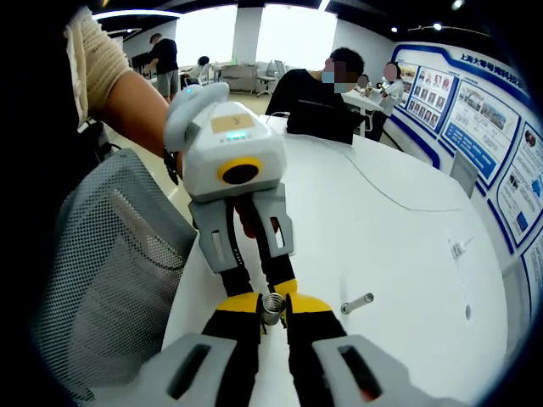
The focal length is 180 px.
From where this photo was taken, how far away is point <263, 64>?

321.4 cm

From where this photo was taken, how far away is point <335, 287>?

22.0 cm

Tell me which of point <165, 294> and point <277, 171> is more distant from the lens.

Point <165, 294>

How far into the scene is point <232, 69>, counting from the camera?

323.9 cm

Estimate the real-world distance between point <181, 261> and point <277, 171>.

23.9 cm

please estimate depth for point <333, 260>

24.9 cm

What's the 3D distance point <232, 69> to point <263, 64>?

74.1 cm

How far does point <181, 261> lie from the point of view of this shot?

26.2 cm

